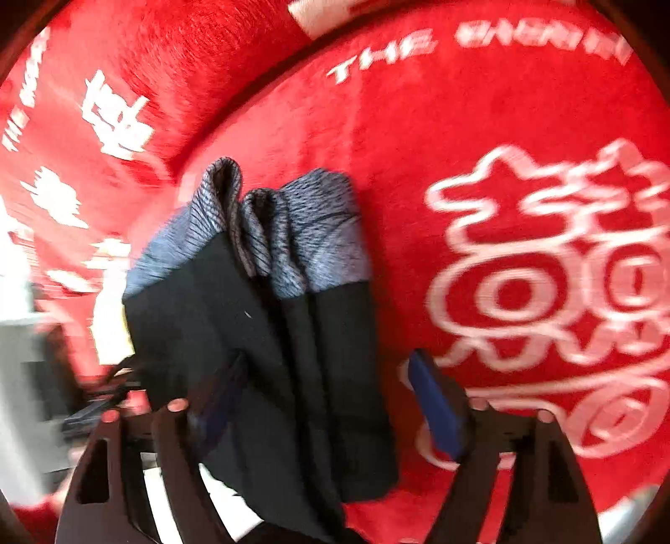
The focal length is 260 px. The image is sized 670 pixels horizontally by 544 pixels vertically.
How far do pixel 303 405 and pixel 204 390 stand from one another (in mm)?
43

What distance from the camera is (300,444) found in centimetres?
10.0

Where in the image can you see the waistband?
[267,234]

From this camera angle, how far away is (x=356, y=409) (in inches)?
3.96

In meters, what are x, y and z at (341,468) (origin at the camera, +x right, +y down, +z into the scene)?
(0.005, 0.087, 0.098)

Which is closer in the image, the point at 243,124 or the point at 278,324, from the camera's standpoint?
the point at 278,324

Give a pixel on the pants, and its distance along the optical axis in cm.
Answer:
(260, 356), 10.5 cm

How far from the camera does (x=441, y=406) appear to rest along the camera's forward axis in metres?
0.072

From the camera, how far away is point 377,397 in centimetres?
10.3

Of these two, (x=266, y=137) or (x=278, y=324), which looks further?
(x=266, y=137)

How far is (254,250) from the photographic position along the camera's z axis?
107 mm

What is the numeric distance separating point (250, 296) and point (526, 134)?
7.09 inches

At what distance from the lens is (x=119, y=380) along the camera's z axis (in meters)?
0.158

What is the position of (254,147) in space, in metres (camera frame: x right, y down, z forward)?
(-0.076, -0.136, 0.226)

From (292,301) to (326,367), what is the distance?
0.031 meters

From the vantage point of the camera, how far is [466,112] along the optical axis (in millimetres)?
124

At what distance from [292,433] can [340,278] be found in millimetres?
72

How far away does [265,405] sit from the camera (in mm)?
105
